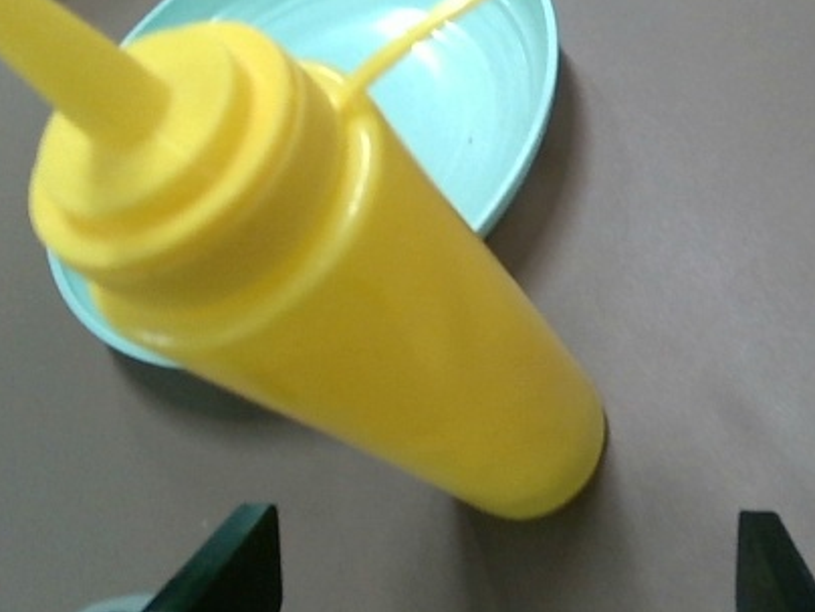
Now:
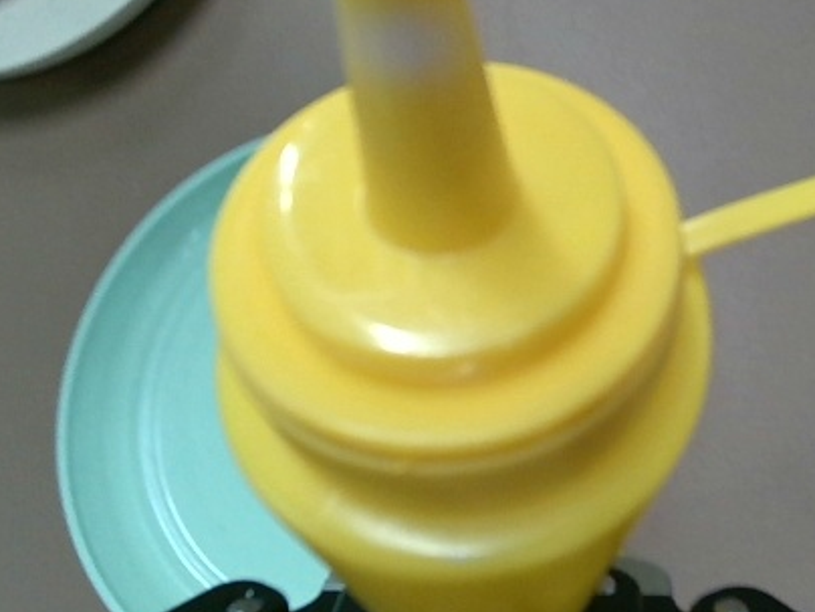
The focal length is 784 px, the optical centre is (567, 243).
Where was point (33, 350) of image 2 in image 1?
hidden
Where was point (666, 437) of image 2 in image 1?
moved
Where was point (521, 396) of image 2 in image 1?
moved
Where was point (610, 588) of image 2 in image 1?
on the gripper
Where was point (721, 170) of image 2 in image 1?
out of view
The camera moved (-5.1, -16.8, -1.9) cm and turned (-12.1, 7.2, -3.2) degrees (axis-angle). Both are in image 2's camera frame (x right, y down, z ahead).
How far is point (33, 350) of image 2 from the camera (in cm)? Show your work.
Match in image 1: hidden, so can't triangulate
Depth ≈ 31.4 cm
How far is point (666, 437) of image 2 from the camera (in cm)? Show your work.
Match in image 1: it moved, so can't triangulate
Depth ≈ 7.9 cm
